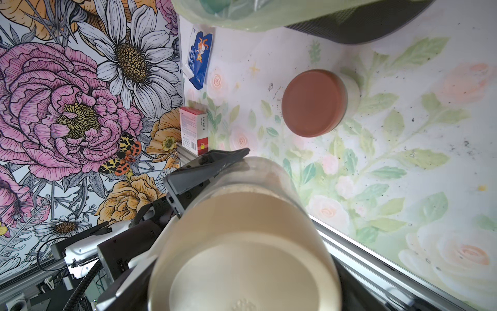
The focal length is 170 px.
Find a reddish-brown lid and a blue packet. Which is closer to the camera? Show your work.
Reddish-brown lid: pixel (314, 96), depth ≈ 22.3 cm
Blue packet: pixel (201, 37), depth ≈ 43.9 cm
Depths: 22.3 < 43.9
Closer to the camera: reddish-brown lid
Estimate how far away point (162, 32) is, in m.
0.556
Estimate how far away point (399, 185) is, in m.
0.285
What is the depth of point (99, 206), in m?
0.596
